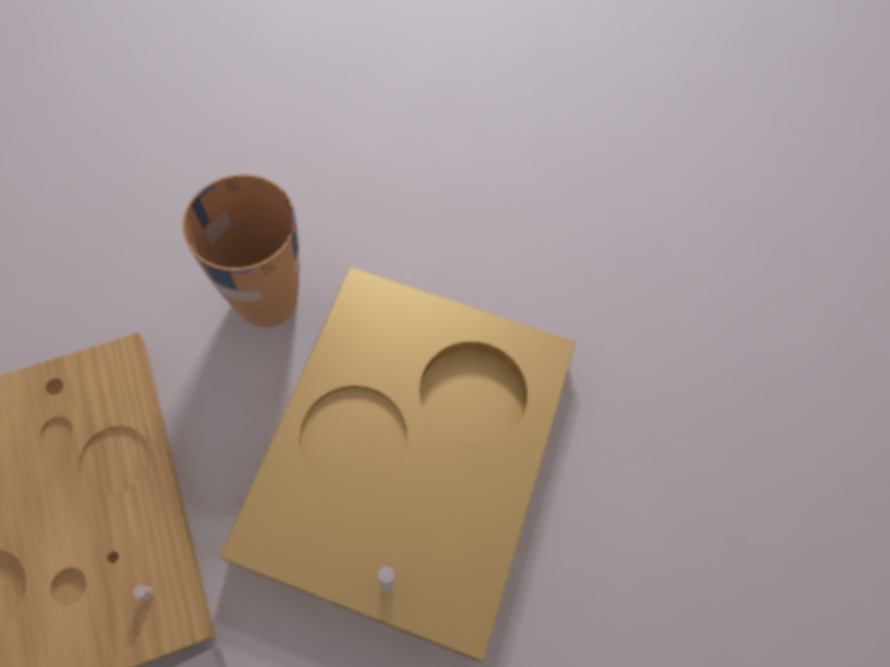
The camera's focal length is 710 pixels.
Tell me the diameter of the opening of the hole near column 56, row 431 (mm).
roughly 16 millimetres

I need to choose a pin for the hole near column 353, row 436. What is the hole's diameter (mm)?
roughly 53 millimetres

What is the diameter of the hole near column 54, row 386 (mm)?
roughly 9 millimetres

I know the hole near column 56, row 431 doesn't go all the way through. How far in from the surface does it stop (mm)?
roughly 3 millimetres

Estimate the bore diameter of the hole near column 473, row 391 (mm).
roughly 55 millimetres

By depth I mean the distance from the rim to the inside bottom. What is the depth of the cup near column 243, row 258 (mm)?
roughly 72 millimetres

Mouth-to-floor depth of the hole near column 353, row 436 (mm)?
roughly 5 millimetres

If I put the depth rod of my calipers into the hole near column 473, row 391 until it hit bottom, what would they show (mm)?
roughly 12 millimetres

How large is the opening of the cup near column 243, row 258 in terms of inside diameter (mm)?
roughly 50 millimetres

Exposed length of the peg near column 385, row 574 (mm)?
roughly 57 millimetres

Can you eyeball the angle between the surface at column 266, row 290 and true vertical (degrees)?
roughly 5 degrees

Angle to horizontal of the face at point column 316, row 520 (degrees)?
roughly 0 degrees

